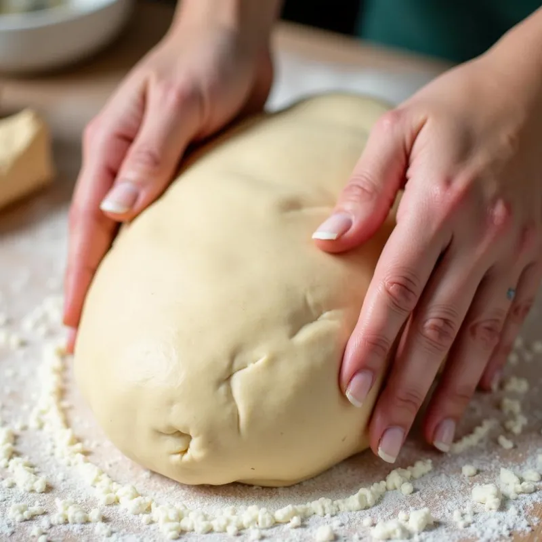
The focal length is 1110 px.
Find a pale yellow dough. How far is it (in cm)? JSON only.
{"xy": [237, 308], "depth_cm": 51.7}
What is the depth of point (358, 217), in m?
0.529
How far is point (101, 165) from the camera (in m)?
0.619
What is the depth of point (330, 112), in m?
0.639
